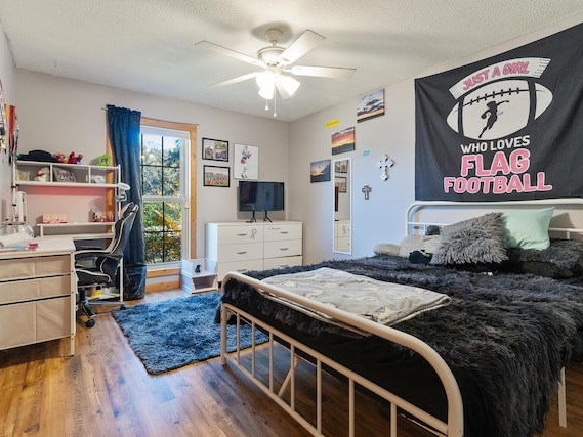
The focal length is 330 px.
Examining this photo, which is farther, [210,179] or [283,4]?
[210,179]

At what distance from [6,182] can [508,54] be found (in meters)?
4.35

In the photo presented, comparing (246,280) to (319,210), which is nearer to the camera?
(246,280)

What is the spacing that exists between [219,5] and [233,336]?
2388 mm

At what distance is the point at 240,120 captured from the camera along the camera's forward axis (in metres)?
4.73

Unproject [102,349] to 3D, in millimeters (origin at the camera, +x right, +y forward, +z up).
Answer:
(-1389, 2412, -967)

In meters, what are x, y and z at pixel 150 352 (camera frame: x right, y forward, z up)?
(-1.00, 2.31, -0.95)

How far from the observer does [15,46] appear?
9.23 ft

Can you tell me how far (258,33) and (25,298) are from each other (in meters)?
2.51

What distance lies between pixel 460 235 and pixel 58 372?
9.57 ft

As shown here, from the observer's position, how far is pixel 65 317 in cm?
227

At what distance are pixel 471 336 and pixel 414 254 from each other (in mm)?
1608

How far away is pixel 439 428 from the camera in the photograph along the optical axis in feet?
2.91

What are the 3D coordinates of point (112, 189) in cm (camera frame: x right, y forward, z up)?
(-204, 373, 33)

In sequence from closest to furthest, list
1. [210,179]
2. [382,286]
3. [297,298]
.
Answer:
[297,298], [382,286], [210,179]

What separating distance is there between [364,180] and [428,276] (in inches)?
77.3

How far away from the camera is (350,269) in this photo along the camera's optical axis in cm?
240

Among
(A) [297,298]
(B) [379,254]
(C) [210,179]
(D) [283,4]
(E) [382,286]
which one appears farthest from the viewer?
(C) [210,179]

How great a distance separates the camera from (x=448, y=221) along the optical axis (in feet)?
10.2

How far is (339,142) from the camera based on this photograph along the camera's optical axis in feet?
13.9

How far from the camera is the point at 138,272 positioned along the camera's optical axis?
12.3 ft

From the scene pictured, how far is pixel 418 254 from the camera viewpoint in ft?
8.81

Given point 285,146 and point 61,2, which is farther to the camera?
point 285,146
